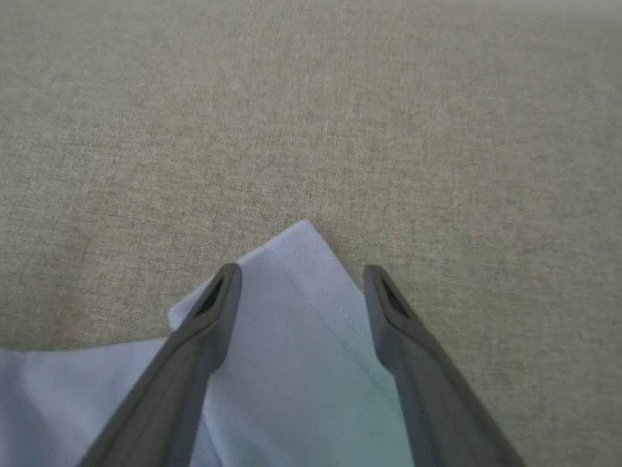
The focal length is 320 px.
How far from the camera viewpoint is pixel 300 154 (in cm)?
15.5

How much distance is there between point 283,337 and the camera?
0.397 ft

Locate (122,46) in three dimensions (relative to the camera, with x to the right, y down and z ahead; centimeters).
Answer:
(-11.0, -10.8, 17.8)

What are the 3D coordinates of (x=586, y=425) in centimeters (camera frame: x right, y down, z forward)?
(11.0, 7.7, 12.5)

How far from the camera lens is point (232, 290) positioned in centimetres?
9.6

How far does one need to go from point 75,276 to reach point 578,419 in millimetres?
212

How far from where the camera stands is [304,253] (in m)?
0.135

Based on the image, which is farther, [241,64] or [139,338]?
[241,64]

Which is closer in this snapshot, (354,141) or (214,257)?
(214,257)

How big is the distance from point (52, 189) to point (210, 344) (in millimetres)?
123

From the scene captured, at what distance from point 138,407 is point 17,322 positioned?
0.343ft

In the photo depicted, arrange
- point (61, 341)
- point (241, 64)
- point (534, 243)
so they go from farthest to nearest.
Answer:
1. point (241, 64)
2. point (534, 243)
3. point (61, 341)

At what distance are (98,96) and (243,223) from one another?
4.30 inches

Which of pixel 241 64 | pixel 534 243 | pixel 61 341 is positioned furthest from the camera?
pixel 241 64

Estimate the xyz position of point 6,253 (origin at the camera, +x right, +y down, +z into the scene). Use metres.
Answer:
(-0.131, 0.009, 0.130)

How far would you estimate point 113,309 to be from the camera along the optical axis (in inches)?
4.94

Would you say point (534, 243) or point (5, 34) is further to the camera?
point (5, 34)

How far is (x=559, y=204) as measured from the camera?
0.156 metres

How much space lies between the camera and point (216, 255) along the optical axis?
0.442 ft

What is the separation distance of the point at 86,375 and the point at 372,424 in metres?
0.103

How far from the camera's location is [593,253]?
0.487 feet

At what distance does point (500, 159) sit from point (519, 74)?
2.68 inches

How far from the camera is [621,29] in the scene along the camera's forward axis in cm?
21.5
